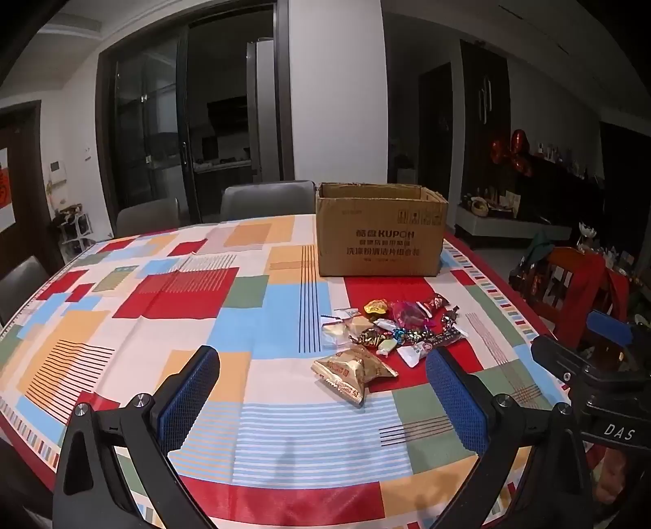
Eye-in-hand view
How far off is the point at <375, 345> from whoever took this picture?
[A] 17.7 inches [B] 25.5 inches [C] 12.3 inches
C
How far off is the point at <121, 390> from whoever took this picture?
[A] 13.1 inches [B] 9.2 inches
B
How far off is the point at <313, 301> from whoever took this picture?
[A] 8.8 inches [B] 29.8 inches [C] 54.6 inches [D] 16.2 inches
D
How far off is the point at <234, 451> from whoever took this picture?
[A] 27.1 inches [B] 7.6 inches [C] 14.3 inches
B
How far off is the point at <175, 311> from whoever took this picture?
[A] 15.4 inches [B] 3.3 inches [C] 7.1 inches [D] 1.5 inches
A
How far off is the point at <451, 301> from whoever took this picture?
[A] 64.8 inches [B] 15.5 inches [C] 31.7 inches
B
